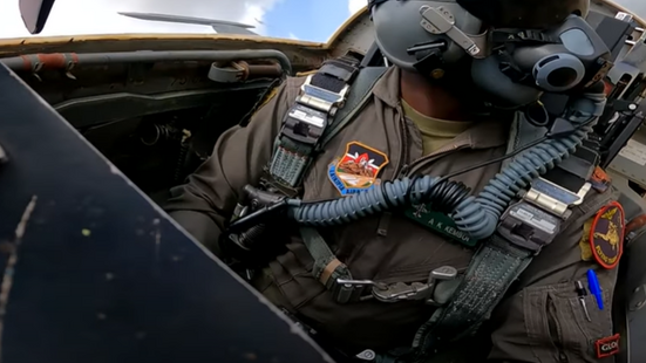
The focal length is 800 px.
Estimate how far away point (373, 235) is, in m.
1.047
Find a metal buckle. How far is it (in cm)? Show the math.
Pixel: (396, 287)
Edge pixels: (334, 294), (456, 276)
Apparent span = √((456 - 334)² + (294 - 276)²) = 123 px
True span ≈ 15.5 cm
Distance = focal length · true span / apparent span = 800 · 15.5 / 123 = 100.8 cm
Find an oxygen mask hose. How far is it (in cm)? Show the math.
Pixel: (456, 192)
Edge pixels: (290, 218), (602, 112)
Apparent span = √((602 - 290)² + (218 - 112)²) = 330 px
True span ≈ 41.2 cm
Distance = focal length · true span / apparent span = 800 · 41.2 / 330 = 99.9 cm
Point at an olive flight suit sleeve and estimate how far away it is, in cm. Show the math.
Pixel: (229, 170)
Edge pixels: (187, 228), (297, 79)
Apparent span = √((297 - 187)² + (228 - 79)²) = 185 px
True span ≈ 26.5 cm
Distance = focal length · true span / apparent span = 800 · 26.5 / 185 = 114.6 cm
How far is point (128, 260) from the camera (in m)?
0.515
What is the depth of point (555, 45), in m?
0.962
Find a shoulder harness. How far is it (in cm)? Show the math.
Pixel: (310, 139)
Edge pixels: (312, 273), (331, 60)
Apparent span = √((331 - 312)² + (273 - 60)²) = 214 px
True span ≈ 29.2 cm
Distance = focal length · true span / apparent span = 800 · 29.2 / 214 = 109.2 cm
